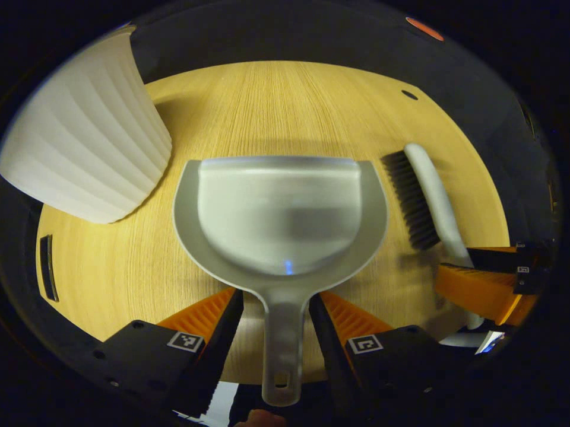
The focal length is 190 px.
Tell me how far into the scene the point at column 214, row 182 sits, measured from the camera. The camera is 171 millimeters from the point at column 214, row 182.
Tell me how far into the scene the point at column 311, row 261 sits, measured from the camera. The camera is 157 millimeters from the point at column 311, row 261.
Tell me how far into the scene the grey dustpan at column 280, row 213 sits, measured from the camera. The camera is 169 millimeters from the grey dustpan at column 280, row 213.
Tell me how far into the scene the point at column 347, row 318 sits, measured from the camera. The camera is 90 millimeters from the point at column 347, row 318.
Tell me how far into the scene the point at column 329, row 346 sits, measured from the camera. The camera is 72 millimeters from the point at column 329, row 346.
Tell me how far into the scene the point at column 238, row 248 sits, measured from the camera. The camera is 159 millimeters from the point at column 238, row 248.
